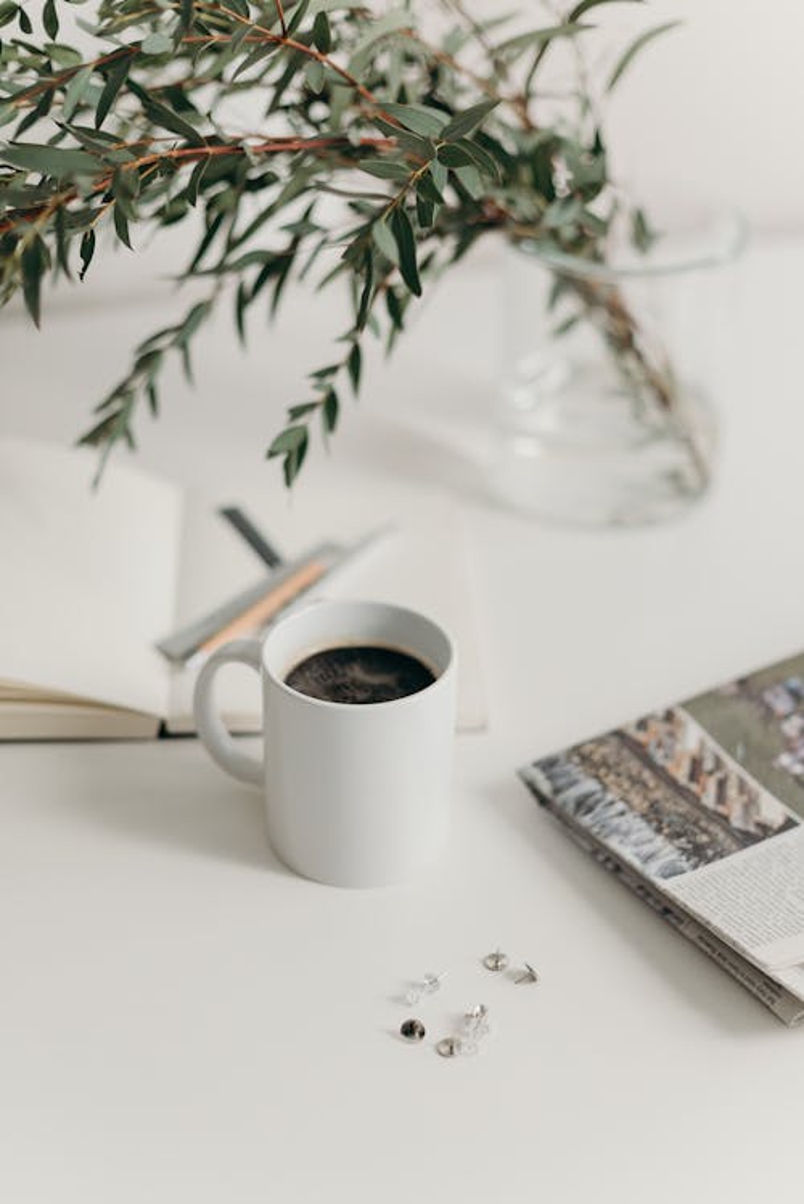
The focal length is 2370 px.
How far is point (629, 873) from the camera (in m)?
1.039
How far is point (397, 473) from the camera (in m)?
1.343
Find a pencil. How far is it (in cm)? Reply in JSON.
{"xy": [267, 605], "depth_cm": 118.6}
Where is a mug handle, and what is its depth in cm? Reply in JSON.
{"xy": [214, 720], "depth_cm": 107.0}
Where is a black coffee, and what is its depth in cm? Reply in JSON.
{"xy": [359, 675], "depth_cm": 104.4}
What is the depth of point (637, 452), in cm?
129.8
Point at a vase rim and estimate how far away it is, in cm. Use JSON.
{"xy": [663, 254], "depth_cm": 141.0}
